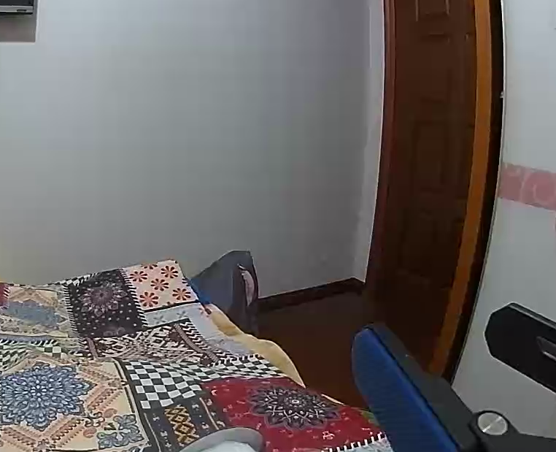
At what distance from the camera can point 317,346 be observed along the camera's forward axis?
76.59 inches

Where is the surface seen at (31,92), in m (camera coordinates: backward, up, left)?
(-1.303, 0.457, 0.821)

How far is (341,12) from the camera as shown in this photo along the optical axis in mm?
2082

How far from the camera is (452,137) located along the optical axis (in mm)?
1924

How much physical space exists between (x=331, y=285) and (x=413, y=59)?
124.7 cm

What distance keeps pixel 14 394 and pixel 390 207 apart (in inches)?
81.16

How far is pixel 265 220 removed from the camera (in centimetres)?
205.2

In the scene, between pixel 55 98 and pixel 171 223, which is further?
pixel 171 223

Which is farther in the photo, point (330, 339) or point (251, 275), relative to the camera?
point (330, 339)

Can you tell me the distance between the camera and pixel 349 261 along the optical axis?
2504 mm

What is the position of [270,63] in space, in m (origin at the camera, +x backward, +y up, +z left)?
(-1.881, 0.703, 0.013)

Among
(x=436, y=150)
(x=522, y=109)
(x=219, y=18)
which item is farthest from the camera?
(x=436, y=150)

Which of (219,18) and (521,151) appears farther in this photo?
(219,18)

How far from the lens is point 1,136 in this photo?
1.274 m

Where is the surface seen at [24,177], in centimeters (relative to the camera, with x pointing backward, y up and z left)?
(-135.4, 16.3, 86.1)

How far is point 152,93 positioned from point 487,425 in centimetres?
167.2

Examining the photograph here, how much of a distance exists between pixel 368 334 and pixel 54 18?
159.2 centimetres

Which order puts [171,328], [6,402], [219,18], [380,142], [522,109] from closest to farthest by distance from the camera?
[6,402] → [171,328] → [522,109] → [219,18] → [380,142]

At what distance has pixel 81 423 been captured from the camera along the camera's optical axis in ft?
1.448

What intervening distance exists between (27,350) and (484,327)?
4.037 feet

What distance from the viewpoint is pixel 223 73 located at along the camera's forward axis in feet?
5.731

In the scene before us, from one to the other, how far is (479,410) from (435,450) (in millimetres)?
1442

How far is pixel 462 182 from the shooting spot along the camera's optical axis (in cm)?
190.1
